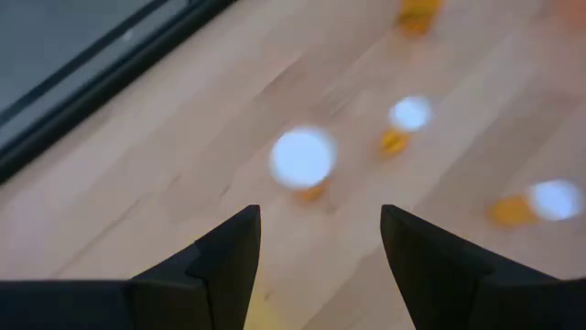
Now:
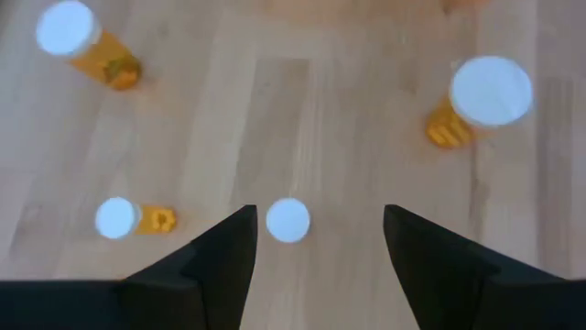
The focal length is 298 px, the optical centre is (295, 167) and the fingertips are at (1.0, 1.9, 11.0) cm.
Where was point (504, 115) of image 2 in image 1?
out of view
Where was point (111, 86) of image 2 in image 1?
[396, 30]
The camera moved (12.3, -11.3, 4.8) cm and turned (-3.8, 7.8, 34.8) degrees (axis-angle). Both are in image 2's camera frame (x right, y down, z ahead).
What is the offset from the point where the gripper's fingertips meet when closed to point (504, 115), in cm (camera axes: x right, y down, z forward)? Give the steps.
Match in image 1: out of view, so can't triangulate
Estimated depth ≈ 16.9 cm
Right of the camera ≈ 12.1 cm
Down from the camera ≈ -3.0 cm
Offset = (right, down, depth) - fingertips = (12.1, -3.0, 16.9) - (1.0, 1.9, 11.0) = (11.1, -4.9, 5.9) cm
Would closing now pinch that exact spot? no
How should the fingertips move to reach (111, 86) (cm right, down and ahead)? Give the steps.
Match in image 1: (396, 30)
Lens distortion: small
Corrected for the turn = (396, 30) rotated by (3.8, -7.8, -34.8) degrees = (255, -14)
Parallax in x = 255 - 111 = 144 px
Pixels from centre = 255 - 295 = -40 px
Depth = (focal length · move right - pixels from centre · move ahead) / parallax = (298 · 12.3 - (-40) · 4.8) / 144 = (3665.4 - (-192)) / 144 = 3857.4 / 144 = 26.8 cm
Right of the camera ≈ -16.8 cm
Down from the camera ≈ -7.4 cm
Offset = (right, down, depth) - fingertips = (-16.8, -7.4, 26.8) - (1.0, 1.9, 11.0) = (-17.8, -9.3, 15.8) cm
Would closing now pinch that exact spot? no
